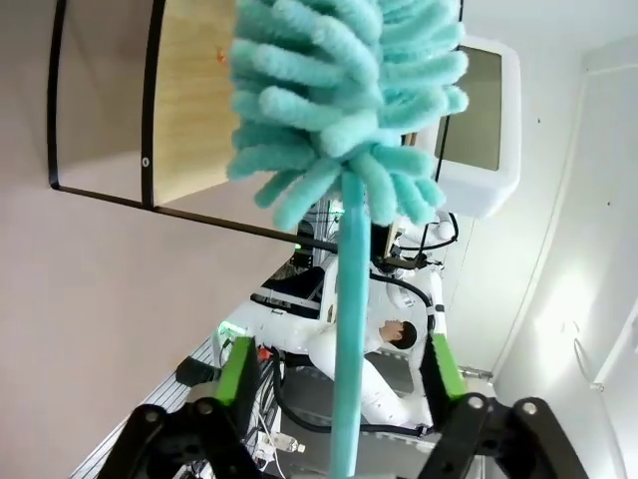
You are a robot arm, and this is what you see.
1. Which is the far one, the spot at (592, 266) or the spot at (307, 402)?
The spot at (307, 402)
2. hey which is further back, the spot at (158, 424) or the spot at (299, 344)
The spot at (299, 344)
3. Is the spot at (37, 107) farther from the camera than the spot at (526, 376)? Return a boolean.
False
4. what depth is the spot at (547, 328) at
9.3 feet
5. what is distance between the spot at (299, 344) and the spot at (592, 266)
8.3 feet
